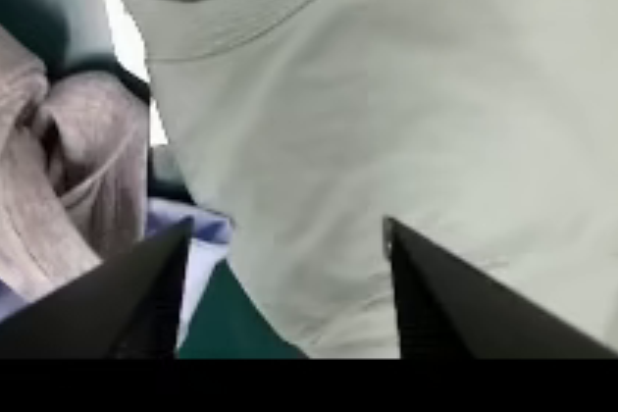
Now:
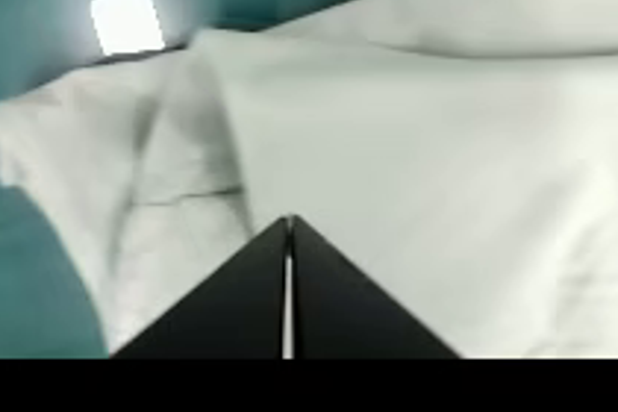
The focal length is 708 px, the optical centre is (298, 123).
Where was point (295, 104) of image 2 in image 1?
out of view
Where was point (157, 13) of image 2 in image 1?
out of view
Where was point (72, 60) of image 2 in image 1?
out of view
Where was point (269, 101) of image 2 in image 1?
out of view
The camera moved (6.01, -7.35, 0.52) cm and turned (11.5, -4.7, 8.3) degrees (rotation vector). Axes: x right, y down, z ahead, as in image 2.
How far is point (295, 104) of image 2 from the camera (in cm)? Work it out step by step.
Same point in image 1: out of view, so can't triangulate
Depth by eye ≈ 24.5 cm
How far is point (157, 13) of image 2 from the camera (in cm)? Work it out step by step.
Same point in image 1: out of view, so can't triangulate
Depth by eye ≈ 24.5 cm
